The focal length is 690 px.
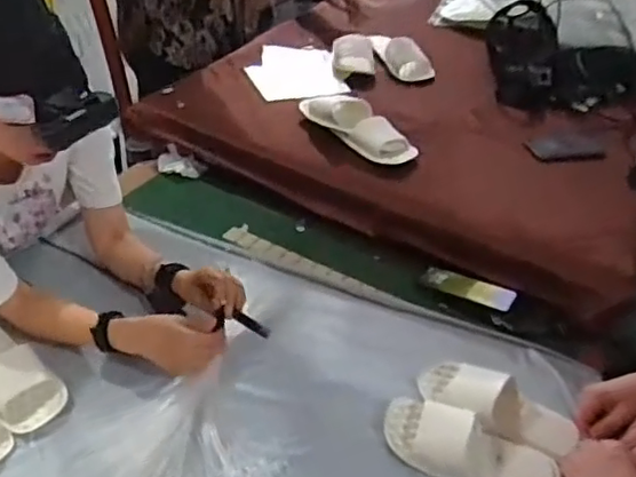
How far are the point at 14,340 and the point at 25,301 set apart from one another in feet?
0.235

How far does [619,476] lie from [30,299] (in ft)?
2.501

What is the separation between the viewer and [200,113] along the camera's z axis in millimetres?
1325

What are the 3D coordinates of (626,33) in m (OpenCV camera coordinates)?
(0.590, -0.392, 1.381)

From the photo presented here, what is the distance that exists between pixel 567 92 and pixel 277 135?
0.565 m

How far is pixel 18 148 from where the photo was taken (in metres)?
0.855

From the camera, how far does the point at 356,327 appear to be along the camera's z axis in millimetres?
1047

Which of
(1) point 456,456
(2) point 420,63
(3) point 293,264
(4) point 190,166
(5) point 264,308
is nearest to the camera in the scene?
(1) point 456,456

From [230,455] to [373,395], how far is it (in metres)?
0.217

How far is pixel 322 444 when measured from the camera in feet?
2.902

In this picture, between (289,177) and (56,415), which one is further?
(289,177)

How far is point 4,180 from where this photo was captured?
0.986 metres

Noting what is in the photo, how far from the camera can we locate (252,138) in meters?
1.261

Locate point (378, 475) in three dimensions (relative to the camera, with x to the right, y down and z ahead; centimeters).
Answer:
(7.6, 30.1, 86.9)

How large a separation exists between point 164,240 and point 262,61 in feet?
1.807

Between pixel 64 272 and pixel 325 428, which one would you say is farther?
pixel 64 272

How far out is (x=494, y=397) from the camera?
3.020ft

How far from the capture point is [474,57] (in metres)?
1.494

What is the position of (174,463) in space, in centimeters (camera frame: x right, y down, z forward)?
(-17.9, 28.0, 83.8)

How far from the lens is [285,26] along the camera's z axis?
5.355ft

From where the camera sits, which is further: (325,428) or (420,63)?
(420,63)

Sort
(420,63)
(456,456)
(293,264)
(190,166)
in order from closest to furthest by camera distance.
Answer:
1. (456,456)
2. (293,264)
3. (190,166)
4. (420,63)

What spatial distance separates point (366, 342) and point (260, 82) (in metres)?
0.681
